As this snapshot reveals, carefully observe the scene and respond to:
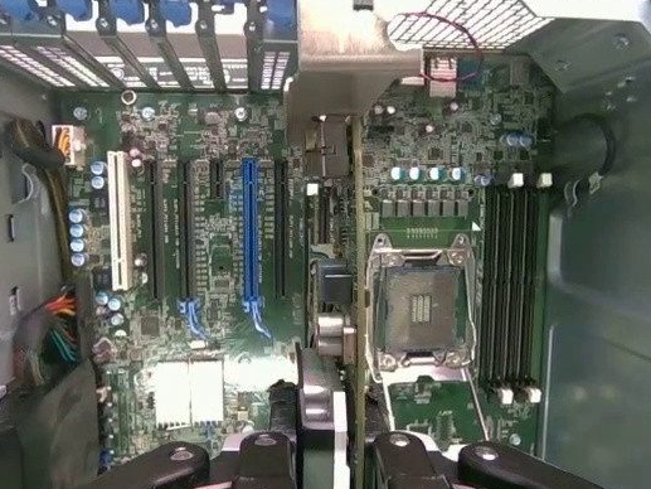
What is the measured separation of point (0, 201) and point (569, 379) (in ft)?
1.163

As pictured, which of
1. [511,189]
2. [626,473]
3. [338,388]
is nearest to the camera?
[338,388]

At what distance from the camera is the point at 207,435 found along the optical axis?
329 mm

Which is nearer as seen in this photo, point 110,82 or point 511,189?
point 110,82

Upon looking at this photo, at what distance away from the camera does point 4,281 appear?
0.241 metres

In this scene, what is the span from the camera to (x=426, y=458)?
0.100 meters

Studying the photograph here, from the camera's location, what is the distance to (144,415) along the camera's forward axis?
0.323 metres

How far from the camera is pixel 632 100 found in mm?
273

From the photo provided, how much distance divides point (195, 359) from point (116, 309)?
0.199ft

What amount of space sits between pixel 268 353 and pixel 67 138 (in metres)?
0.183

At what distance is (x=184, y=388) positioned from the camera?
1.048 feet

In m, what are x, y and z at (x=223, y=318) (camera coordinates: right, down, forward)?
(-0.068, 0.049, 0.324)

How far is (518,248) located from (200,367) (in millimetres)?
229

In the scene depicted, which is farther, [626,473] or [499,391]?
[499,391]

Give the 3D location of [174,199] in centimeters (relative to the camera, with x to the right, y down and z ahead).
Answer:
(-9.7, -2.9, 31.3)

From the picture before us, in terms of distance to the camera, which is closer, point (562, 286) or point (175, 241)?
point (175, 241)

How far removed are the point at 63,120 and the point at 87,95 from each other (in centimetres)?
2.2

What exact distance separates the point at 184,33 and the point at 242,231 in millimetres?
141

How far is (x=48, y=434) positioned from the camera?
0.748 ft

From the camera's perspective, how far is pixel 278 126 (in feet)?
1.052

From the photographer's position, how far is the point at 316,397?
0.126 m

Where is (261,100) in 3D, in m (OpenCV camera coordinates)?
(-0.041, -0.093, 0.318)

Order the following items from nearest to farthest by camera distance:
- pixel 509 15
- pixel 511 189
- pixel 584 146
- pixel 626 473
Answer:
pixel 509 15, pixel 626 473, pixel 584 146, pixel 511 189
